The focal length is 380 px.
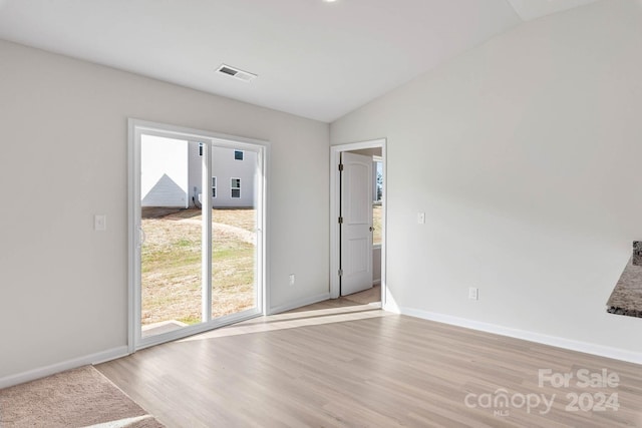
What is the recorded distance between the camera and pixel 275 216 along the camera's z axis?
15.1 ft

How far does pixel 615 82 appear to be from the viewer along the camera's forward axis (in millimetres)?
3232

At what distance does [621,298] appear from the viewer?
1.33 meters

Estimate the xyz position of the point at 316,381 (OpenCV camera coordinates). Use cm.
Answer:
(-3, 126, 283)

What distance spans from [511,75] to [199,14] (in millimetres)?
2965

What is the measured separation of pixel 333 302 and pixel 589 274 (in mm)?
2938

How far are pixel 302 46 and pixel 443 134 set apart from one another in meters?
1.86

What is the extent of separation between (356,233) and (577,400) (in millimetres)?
3451

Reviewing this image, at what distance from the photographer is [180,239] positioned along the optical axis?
3754mm

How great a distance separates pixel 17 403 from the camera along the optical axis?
2480 millimetres

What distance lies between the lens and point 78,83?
3004mm

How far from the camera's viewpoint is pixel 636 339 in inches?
124

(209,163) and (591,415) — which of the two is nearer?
(591,415)

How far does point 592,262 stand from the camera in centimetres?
336

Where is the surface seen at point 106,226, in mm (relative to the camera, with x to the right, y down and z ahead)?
(-1808, 102, 3178)

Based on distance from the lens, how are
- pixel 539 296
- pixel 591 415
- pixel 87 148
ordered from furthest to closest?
pixel 539 296, pixel 87 148, pixel 591 415

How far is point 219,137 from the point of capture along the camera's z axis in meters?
3.96

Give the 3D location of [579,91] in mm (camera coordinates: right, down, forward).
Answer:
(2328, -1103, 3393)

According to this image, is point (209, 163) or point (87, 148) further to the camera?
point (209, 163)

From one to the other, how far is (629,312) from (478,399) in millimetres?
1687

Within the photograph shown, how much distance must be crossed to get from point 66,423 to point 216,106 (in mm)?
2959

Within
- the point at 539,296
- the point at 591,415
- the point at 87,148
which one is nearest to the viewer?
the point at 591,415
